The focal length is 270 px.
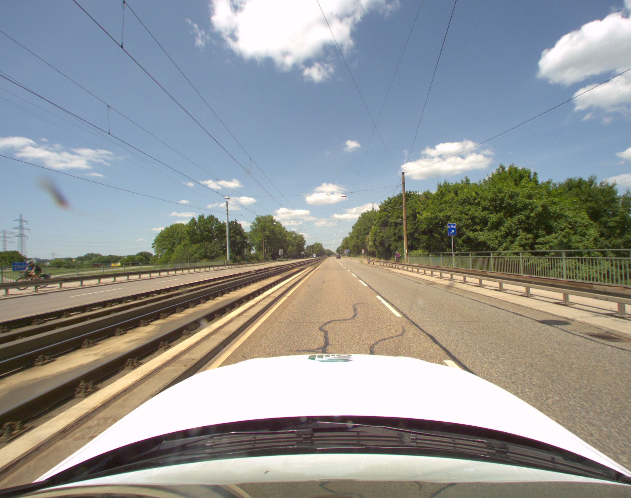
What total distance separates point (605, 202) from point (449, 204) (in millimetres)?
24345

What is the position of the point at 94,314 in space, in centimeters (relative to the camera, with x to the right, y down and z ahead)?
(-545, 160, 687)

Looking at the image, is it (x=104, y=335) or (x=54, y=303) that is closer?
(x=104, y=335)

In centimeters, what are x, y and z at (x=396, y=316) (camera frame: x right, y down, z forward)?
(194, 158, 630)

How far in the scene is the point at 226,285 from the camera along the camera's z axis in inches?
516

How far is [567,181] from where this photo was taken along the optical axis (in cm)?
3951

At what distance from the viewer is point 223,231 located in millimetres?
57101

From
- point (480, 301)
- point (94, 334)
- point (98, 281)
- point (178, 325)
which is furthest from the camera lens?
point (98, 281)

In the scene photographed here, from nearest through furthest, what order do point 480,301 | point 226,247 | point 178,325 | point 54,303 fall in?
point 178,325 → point 480,301 → point 54,303 → point 226,247

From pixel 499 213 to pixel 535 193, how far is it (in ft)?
8.44

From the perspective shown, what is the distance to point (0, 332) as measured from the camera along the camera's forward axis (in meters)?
6.21

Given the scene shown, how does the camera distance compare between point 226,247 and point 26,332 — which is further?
point 226,247

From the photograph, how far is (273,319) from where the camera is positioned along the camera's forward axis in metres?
6.40

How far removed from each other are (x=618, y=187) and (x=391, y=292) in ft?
138

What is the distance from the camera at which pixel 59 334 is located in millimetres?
5138

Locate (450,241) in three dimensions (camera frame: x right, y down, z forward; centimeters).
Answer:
(1269, -69, 2464)

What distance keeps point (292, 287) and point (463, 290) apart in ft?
23.0

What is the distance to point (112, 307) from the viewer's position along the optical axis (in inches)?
353

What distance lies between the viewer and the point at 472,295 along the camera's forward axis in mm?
8792

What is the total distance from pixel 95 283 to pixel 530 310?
2476cm

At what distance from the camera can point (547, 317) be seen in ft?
19.2

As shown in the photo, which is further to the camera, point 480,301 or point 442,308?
point 480,301

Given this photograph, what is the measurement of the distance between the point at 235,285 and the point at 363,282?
6.41 metres
